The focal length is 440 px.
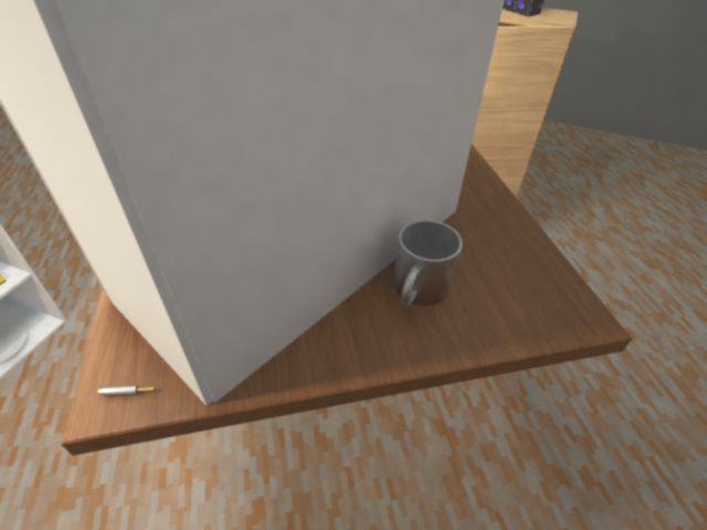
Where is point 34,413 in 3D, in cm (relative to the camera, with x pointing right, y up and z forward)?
(-104.2, -48.6, 143.1)

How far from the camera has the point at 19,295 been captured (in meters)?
1.694

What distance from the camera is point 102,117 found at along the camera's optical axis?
0.241 m

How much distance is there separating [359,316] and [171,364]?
22.2cm

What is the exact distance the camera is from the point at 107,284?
0.499 metres

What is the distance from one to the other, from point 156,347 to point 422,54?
0.421 meters

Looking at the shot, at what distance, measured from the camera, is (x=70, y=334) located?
65.40 inches

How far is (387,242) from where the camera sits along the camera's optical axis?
0.578m

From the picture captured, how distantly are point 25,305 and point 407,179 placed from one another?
1841 millimetres

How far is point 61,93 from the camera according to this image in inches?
9.54

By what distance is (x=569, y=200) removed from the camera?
2365 millimetres

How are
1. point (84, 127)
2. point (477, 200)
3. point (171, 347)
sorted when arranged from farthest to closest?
point (477, 200)
point (171, 347)
point (84, 127)

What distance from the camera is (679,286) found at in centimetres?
191.6

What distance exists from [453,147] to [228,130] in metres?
0.364

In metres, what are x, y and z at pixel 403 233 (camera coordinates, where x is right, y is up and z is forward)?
(0.063, 0.040, 0.552)

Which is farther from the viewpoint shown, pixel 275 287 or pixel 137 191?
pixel 275 287

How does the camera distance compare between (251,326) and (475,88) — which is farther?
(475,88)
